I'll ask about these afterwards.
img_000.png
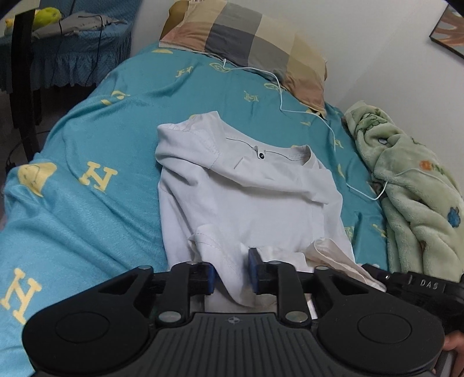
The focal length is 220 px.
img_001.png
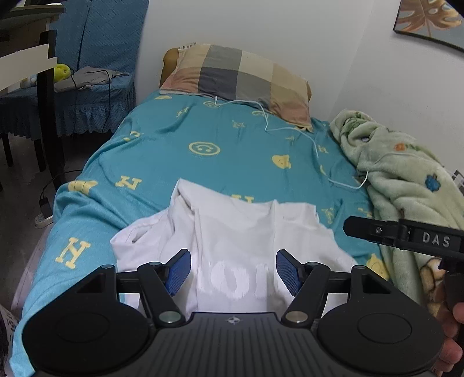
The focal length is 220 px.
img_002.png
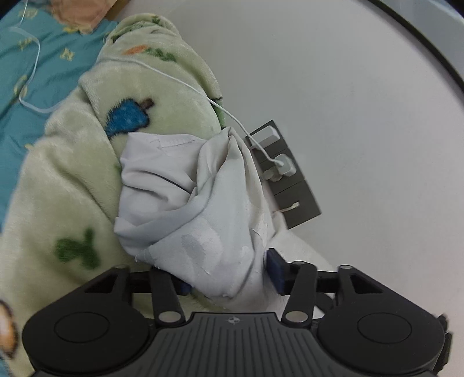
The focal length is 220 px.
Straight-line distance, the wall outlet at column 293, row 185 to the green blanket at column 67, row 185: 38.7 cm.
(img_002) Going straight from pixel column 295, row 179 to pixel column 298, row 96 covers 19.3 cm.
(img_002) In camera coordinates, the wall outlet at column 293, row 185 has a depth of 42.4 cm.
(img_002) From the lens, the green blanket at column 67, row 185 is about 11.5 cm away.
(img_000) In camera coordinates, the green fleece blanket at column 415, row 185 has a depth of 40.0 cm.
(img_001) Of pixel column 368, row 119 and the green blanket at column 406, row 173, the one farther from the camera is pixel column 368, row 119.
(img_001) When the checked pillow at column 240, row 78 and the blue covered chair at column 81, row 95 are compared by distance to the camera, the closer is the blue covered chair.
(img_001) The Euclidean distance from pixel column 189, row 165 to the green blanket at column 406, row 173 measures 54.0 cm.
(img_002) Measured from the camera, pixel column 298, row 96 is 42.8 cm away.
